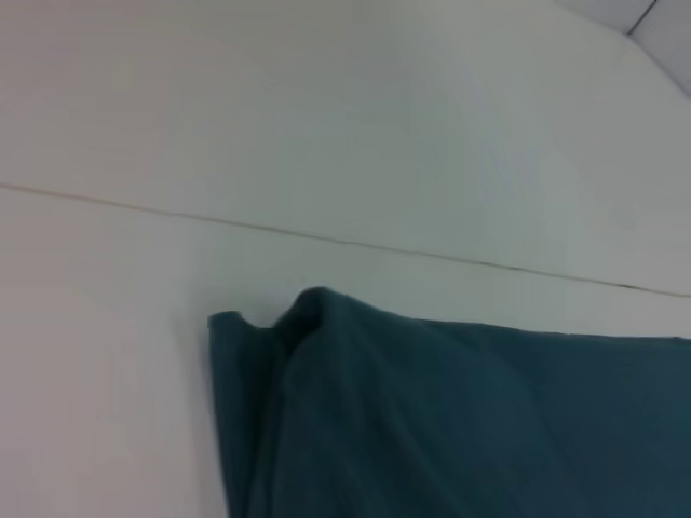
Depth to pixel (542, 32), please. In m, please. 0.853 m
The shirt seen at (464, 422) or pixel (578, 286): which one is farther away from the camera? pixel (578, 286)
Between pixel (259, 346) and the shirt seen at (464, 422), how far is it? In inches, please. 4.1 in
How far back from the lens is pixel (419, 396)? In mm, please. 285 mm
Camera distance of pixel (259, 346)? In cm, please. 27.2 cm
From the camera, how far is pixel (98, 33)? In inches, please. 15.7 in
